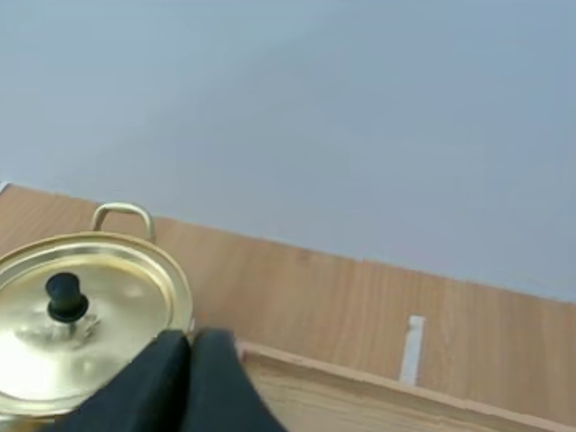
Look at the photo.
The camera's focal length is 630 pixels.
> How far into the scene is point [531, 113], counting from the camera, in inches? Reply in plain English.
From where the picture was taken, point [531, 113] is about 18.1 inches away.
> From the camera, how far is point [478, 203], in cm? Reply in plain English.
The range from the camera to point [478, 203] is 52.0 centimeters.
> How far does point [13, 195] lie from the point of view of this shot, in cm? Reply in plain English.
The distance between the lens and point [13, 195] is 65.2 centimeters.
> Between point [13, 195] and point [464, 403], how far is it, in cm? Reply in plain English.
The segment joining point [464, 403] and point [13, 195] has a length of 48.8 centimeters.
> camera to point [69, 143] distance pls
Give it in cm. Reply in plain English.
From the lens, point [69, 143] is about 60.3 centimeters away.
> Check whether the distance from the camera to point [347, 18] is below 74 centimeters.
yes
